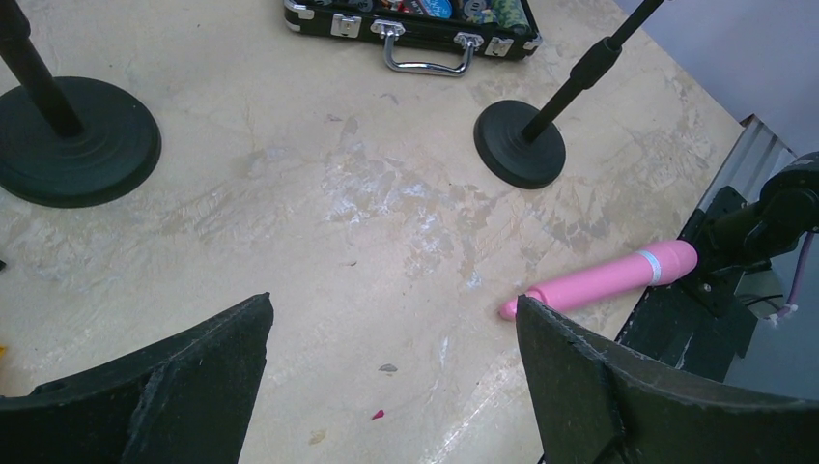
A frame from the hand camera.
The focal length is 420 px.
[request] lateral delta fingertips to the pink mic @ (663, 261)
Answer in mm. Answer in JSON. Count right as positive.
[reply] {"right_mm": 258}
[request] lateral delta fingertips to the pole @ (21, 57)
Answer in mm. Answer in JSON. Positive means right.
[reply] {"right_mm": -217}
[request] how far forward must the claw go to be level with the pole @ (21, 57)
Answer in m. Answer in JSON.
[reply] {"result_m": 0.153}
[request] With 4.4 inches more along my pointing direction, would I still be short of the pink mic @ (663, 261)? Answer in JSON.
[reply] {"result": true}
